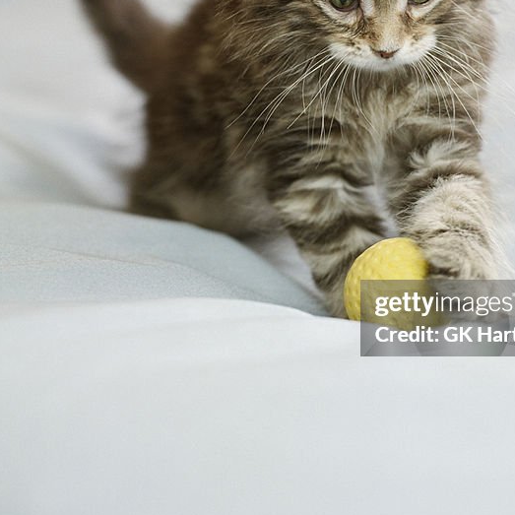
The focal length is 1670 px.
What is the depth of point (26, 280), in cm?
62.2
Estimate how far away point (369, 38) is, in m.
0.67
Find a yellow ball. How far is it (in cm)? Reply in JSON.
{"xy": [383, 268], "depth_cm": 65.0}
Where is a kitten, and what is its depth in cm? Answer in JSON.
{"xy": [328, 57], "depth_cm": 68.6}
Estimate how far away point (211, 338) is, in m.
0.56
